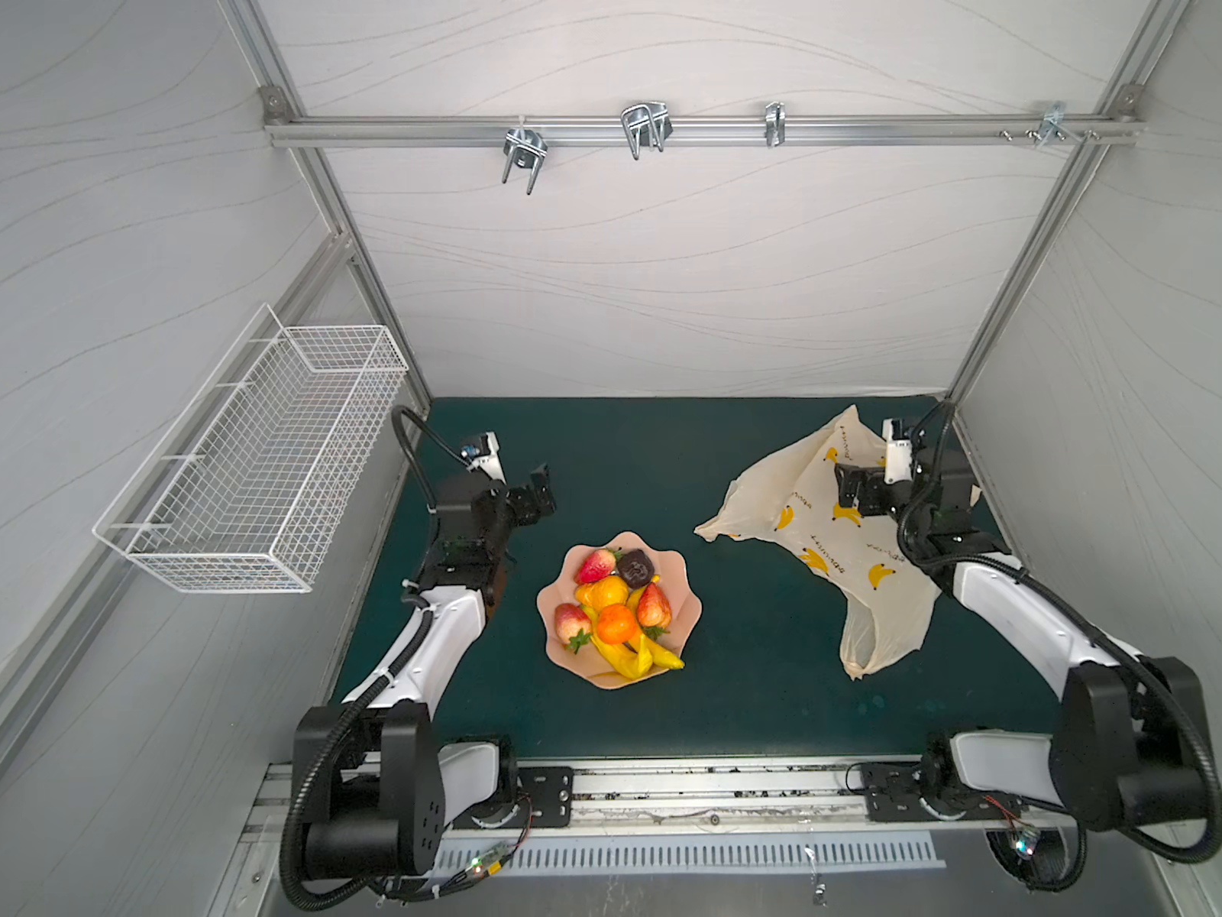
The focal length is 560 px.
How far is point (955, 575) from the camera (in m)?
0.619
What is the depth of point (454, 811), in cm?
55.0
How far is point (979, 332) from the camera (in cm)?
114.9
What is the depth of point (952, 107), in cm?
83.3
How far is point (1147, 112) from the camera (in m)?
0.788
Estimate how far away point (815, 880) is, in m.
0.693
